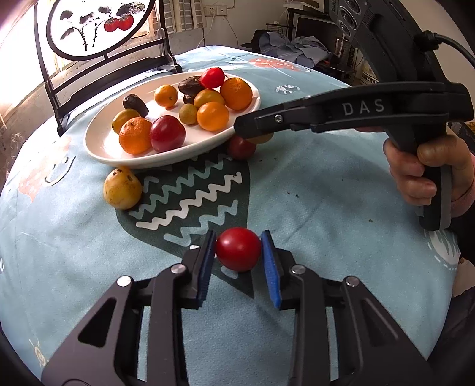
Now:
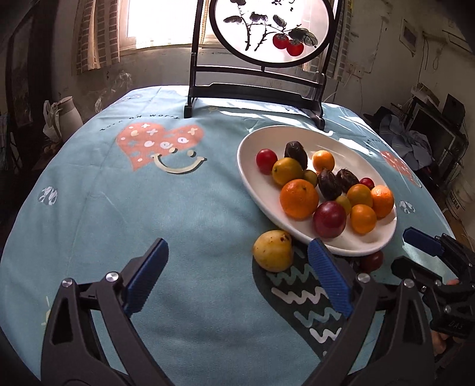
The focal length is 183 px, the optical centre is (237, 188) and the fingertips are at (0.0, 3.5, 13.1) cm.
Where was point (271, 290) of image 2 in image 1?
[136, 225]
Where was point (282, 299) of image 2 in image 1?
[148, 228]
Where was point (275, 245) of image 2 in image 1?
[110, 182]
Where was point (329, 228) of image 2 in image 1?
[165, 141]
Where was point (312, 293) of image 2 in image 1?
[178, 208]
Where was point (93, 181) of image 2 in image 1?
[15, 230]
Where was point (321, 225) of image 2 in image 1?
[156, 144]
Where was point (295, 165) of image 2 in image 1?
[129, 112]
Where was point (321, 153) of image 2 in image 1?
[160, 89]
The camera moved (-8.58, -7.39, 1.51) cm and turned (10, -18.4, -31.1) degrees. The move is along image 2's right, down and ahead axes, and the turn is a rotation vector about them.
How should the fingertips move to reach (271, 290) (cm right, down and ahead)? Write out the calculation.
Match in image 1: (136, 225)
Lens distortion: too large to triangulate
Depth: about 14.7 cm
Right of the camera: about 3.1 cm
Down from the camera: about 9.3 cm
Offset = (right, down, depth) - fingertips = (3.1, 9.3, 14.7) - (0.0, 3.5, 13.1) = (3.1, 5.8, 1.6) cm
Would closing now pinch that exact spot? no
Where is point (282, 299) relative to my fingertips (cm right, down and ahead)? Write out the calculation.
Match in image 1: (148, 228)
Lens distortion: too large to triangulate
Depth: about 14.1 cm
Right of the camera: about 4.1 cm
Down from the camera: about 10.1 cm
Offset = (right, down, depth) - fingertips = (4.1, 10.1, 14.1) - (0.0, 3.5, 13.1) = (4.1, 6.6, 1.0) cm
Would closing now pinch that exact spot? no
